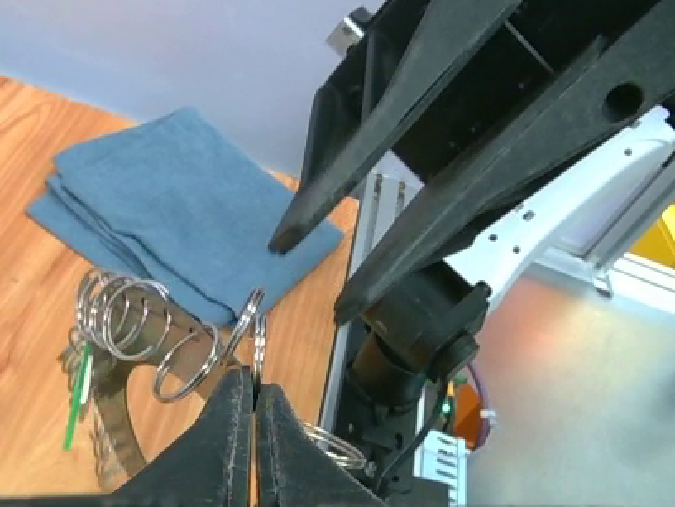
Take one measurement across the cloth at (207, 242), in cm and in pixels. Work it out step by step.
Physical size ~ 25.0 cm
Edges: (87, 142), (277, 301)
Size in pixels = sqrt((277 - 87)**2 + (301 - 142)**2) = 248 px
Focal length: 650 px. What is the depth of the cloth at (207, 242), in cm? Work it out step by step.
Distance = focal length * physical size / size in pixels = 650 * 25.0 / 248 = 65.5 cm
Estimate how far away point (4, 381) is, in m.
0.488
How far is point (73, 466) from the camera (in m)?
0.459
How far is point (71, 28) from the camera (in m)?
0.731
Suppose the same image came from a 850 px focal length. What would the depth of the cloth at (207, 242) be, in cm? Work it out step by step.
Distance = focal length * physical size / size in pixels = 850 * 25.0 / 248 = 85.7 cm
